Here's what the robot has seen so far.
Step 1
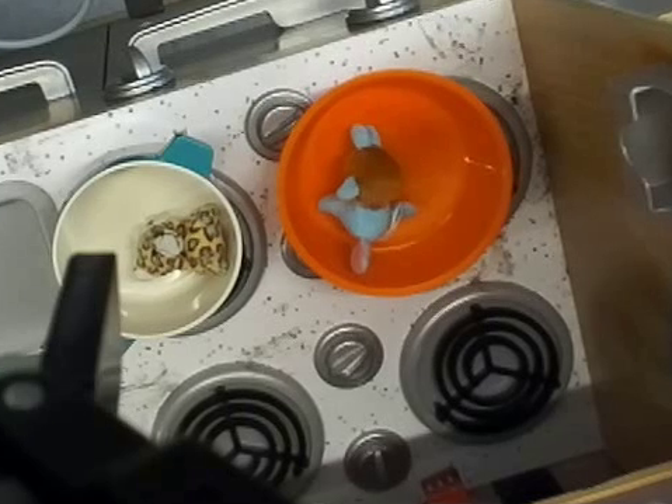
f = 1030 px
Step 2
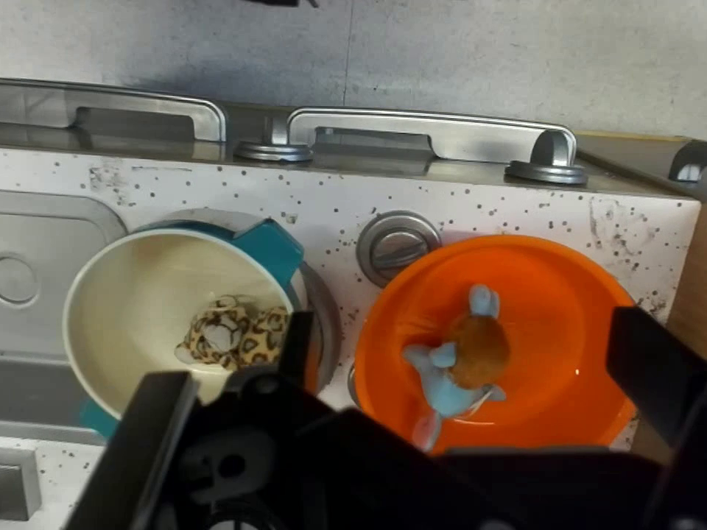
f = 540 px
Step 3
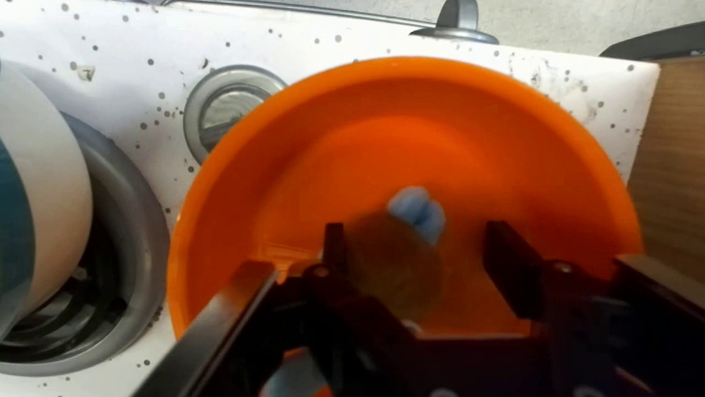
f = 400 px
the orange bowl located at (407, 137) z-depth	6.3 in
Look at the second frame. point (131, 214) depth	13.9 in
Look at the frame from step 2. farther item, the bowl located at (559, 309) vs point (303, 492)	The bowl located at (559, 309)
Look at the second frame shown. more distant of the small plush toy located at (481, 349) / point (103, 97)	Point (103, 97)
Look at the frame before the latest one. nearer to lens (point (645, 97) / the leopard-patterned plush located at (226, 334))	The leopard-patterned plush located at (226, 334)
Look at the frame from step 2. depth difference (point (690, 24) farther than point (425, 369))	19.2 in
